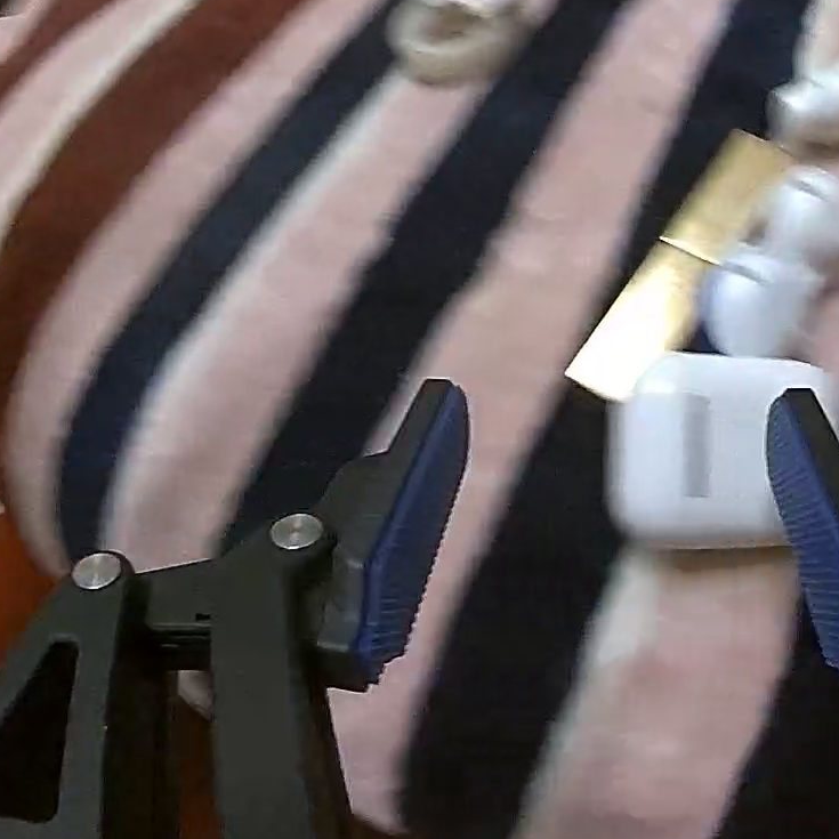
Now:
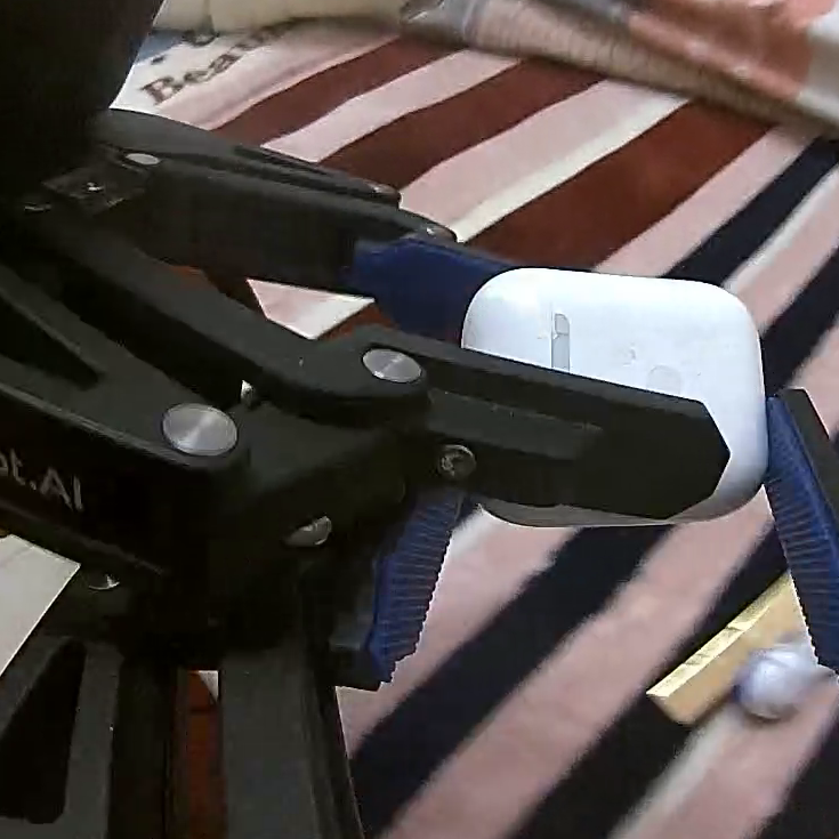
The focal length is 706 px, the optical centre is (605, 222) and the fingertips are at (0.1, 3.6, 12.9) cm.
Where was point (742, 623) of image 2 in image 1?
[677, 235]
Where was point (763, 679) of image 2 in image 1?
[726, 305]
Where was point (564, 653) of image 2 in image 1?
[444, 358]
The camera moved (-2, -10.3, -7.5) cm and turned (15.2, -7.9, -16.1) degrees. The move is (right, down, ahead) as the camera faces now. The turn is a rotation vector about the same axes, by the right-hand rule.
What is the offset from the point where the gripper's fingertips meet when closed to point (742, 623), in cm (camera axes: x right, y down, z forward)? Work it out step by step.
Same point in image 1: (677, 235)
Lens distortion: too large to triangulate
Depth by eye ≈ 25.1 cm
Right of the camera ≈ 5.6 cm
Down from the camera ≈ 16.4 cm
Offset = (right, down, depth) − fingertips = (5.6, 16.4, 25.1) − (0.1, 3.6, 12.9) = (5.5, 12.8, 12.2) cm
Between the fingers? no
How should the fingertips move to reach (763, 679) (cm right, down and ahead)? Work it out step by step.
Same point in image 1: (726, 305)
Lens distortion: too large to triangulate
Depth by eye ≈ 22.1 cm
Right of the camera ≈ 6.0 cm
Down from the camera ≈ 17.3 cm
Offset = (right, down, depth) − fingertips = (6.0, 17.3, 22.1) − (0.1, 3.6, 12.9) = (5.9, 13.7, 9.2) cm
Between the fingers? no
